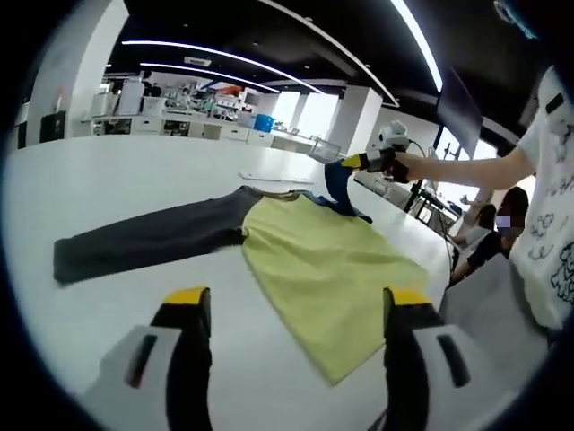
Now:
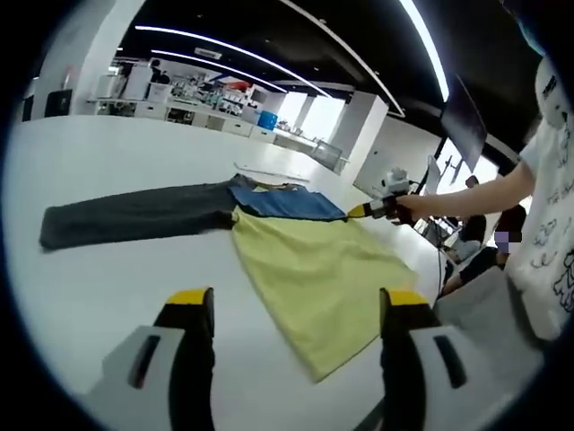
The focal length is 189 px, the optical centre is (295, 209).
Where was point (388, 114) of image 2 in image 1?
[383, 105]
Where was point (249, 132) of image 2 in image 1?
[247, 136]
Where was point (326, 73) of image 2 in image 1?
[316, 70]
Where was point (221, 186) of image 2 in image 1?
[228, 200]
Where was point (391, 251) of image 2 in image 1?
[400, 251]
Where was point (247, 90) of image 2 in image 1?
[240, 94]
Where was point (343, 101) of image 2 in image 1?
[336, 97]
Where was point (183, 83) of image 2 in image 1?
[175, 93]
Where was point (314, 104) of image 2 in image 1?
[308, 102]
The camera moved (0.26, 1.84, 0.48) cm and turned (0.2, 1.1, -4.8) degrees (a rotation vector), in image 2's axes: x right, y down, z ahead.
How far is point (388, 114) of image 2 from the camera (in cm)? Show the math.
In image 1: (383, 105)
Lens distortion: too large to triangulate
Depth ≈ 472.1 cm
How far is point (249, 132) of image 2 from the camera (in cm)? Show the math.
In image 1: (247, 136)
Lens distortion: too large to triangulate
Depth ≈ 238.2 cm
